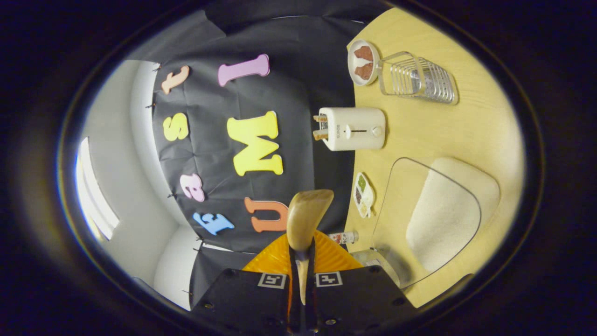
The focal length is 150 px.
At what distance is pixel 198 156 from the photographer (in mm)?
783

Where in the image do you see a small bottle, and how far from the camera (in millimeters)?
(343,237), 573 millimeters

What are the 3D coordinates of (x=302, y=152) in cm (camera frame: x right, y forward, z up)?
(1.3, 73.6, 10.0)

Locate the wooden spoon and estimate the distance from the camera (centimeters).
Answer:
(305, 215), 9.3 centimeters

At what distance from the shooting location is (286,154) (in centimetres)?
75.0

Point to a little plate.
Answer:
(364,193)

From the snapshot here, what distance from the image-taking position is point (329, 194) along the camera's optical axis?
9.6cm

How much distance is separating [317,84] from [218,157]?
0.710 metres

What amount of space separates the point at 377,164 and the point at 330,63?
0.597 metres

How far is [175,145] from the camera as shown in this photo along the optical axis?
2.476ft

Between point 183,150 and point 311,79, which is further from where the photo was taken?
point 183,150

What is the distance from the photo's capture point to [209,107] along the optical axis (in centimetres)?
66.5

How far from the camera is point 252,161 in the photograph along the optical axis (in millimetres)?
782

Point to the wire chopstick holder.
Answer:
[417,76]

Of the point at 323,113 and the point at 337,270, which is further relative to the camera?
the point at 323,113

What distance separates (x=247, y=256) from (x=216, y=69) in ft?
4.815

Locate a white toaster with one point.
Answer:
[352, 129]

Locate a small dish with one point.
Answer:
[361, 60]

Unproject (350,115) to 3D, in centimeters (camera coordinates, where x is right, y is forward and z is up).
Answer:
(12.0, 32.0, 15.0)

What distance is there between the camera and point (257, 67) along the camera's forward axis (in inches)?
21.53

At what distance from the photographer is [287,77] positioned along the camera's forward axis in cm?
58.4

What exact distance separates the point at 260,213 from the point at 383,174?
0.753 meters

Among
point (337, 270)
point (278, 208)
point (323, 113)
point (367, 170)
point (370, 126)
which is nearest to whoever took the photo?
point (337, 270)
